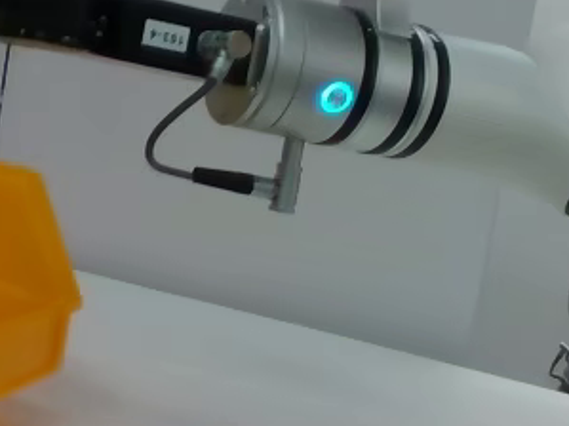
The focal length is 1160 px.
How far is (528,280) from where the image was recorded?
8.613ft

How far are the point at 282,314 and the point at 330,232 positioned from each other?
0.075 metres

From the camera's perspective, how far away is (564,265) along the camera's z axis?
8.545 ft

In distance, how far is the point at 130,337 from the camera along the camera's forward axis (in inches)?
30.03

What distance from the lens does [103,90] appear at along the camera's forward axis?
91.9cm

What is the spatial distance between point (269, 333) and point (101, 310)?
12.1cm

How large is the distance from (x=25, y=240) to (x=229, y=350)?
234 millimetres

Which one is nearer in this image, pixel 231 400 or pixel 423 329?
pixel 231 400

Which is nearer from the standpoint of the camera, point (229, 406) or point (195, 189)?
point (229, 406)

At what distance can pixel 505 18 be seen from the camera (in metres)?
0.855

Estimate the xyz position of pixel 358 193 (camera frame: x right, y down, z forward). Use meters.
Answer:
(0.056, -0.015, 0.889)

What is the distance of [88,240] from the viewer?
0.937m

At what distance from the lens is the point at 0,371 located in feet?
1.693

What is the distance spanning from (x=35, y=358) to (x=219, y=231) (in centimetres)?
37.4

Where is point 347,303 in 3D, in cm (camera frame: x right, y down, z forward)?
(4.8, 6.9, 90.0)

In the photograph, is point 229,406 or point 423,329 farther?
point 423,329

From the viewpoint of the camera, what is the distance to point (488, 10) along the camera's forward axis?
85.6 centimetres

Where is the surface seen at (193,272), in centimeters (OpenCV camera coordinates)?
(-7.3, 4.8, 92.2)

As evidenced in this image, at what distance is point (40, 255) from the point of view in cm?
57.6

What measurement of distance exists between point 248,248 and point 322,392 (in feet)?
0.683

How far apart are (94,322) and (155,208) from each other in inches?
6.41
